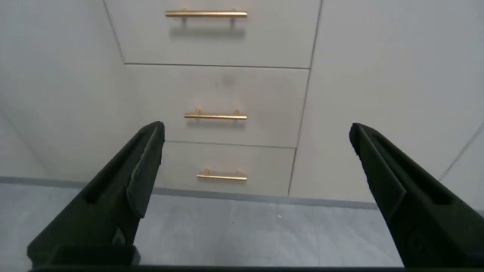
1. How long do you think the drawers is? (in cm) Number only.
40
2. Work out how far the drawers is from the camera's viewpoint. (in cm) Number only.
58
